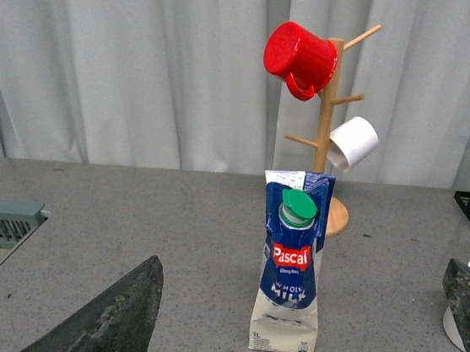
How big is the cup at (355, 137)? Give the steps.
Physical span: about 9.1 cm
Edge pixels: (330, 161), (371, 124)
Span in pixels = sqrt((371 - 330)^2 + (161 - 124)^2) = 55 px
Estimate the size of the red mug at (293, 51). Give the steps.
Physical span: about 9.3 cm
Edge pixels: (273, 32), (327, 82)
Span in pixels = sqrt((327 - 273)^2 + (82 - 32)^2) = 74 px
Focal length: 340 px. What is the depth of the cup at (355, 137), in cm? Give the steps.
Depth = focal length * physical span / span in pixels = 340 * 9.1 / 55 = 56.3 cm
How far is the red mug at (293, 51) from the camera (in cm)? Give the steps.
Depth = focal length * physical span / span in pixels = 340 * 9.3 / 74 = 42.7 cm
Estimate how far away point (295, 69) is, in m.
0.41
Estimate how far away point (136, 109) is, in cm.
65.3
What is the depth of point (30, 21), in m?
0.58
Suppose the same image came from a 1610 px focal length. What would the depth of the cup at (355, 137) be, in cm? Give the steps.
Depth = focal length * physical span / span in pixels = 1610 * 9.1 / 55 = 266.4 cm
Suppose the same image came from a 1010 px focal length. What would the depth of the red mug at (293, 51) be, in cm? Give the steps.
Depth = focal length * physical span / span in pixels = 1010 * 9.3 / 74 = 126.9 cm
